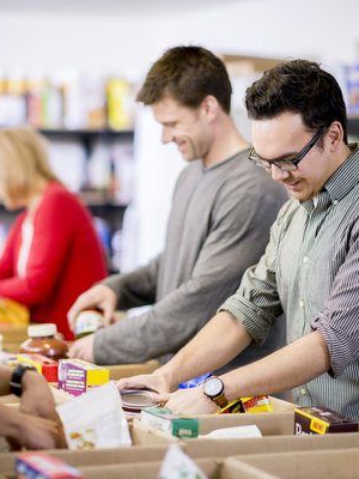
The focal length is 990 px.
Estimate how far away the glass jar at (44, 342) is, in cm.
293.4
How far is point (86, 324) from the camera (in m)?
3.240
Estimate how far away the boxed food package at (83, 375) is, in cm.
246.1
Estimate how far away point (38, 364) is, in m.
2.684
